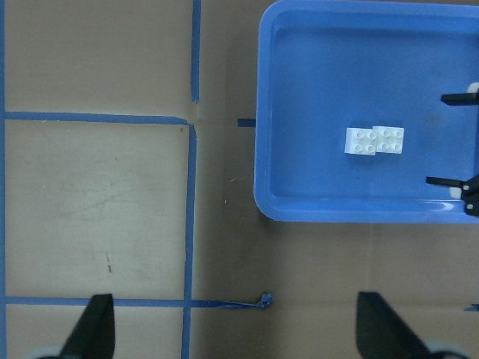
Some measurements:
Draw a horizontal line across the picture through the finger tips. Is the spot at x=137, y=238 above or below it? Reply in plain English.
In the picture, the spot at x=137, y=238 is above the finger tips.
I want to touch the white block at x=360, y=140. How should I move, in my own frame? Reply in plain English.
I'd say 0.175m to the right, 0.037m up and 0.341m forward.
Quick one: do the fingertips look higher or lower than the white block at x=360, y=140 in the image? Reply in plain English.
In the image, the fingertips appear lower than the white block at x=360, y=140.
